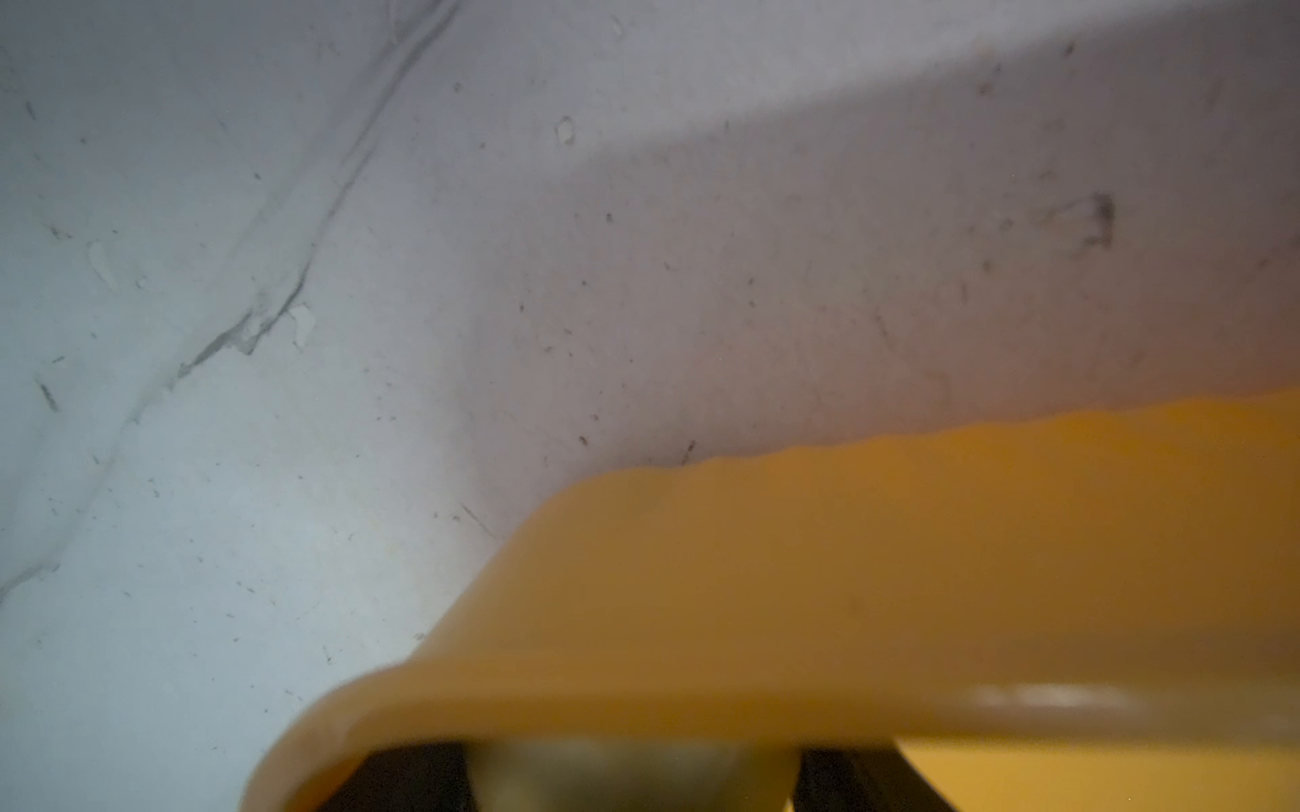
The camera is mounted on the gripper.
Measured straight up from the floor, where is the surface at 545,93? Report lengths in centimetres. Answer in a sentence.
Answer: Its height is 0.0 centimetres.
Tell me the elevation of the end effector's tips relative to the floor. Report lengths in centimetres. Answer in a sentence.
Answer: The drop is 2.2 centimetres.
